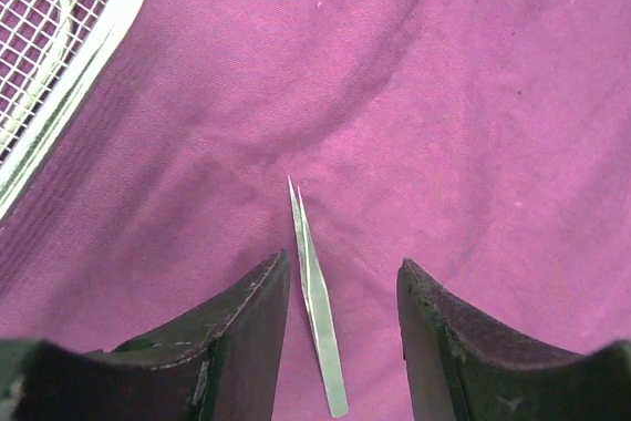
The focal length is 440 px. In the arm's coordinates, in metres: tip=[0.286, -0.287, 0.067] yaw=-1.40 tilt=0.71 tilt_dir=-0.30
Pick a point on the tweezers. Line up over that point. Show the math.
Tweezers: pixel (316, 308)
Going straight down, the gripper lands at: (304, 228)
Error right in the picture ≈ 0.005 m
Error up in the picture ≈ -0.039 m
Picture right, in the arm's axes = (cos(yaw), sin(yaw)) = (cos(-1.40), sin(-1.40)) = (0.170, -0.985)
Picture up, in the arm's axes = (-sin(yaw), cos(yaw)) = (0.985, 0.170)
Move = error right · picture right + error up · picture up = 0.005 · (0.170, -0.985) + (-0.039) · (0.985, 0.170) = (-0.038, -0.012) m
Target = tip + move = (0.286, -0.287) + (-0.038, -0.012) = (0.248, -0.299) m
Length of the move = √((-0.038)² + (-0.012)²) = 0.040 m
Lined up before the move (within 0.02 m)? 0.040 ≥ 0.02, so no
